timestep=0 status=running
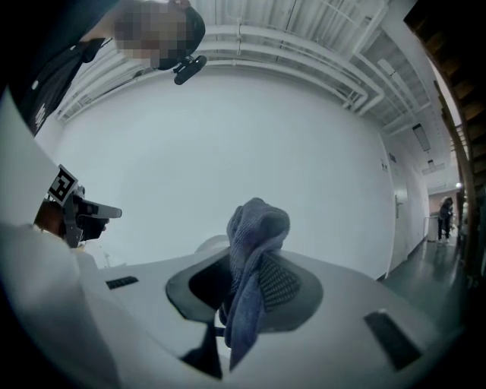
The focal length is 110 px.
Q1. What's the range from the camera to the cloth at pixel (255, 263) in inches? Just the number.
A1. 3.5

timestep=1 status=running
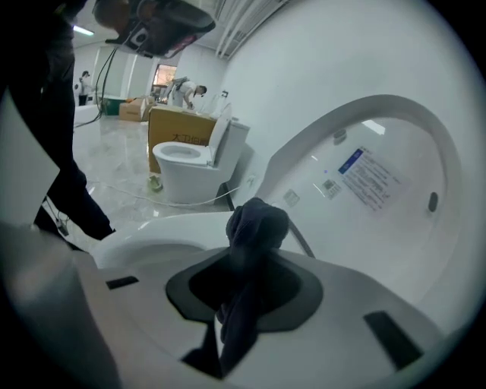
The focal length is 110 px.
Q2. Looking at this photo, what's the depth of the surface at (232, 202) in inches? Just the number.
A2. 39.9

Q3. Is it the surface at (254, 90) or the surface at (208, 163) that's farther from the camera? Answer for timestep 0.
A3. surface at (254, 90)

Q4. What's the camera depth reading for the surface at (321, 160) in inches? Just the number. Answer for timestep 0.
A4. 31.1

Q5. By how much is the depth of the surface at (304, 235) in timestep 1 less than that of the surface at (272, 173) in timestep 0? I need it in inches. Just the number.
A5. 18.1

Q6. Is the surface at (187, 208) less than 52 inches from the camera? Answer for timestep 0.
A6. yes

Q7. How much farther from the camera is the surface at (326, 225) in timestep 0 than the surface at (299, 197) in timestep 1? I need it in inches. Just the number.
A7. 15.2

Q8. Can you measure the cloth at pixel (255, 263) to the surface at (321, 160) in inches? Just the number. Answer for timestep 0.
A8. 38.0

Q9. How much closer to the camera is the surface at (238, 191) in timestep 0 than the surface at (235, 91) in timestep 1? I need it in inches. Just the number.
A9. 23.1

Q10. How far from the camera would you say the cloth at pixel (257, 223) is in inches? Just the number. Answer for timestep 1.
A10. 3.4

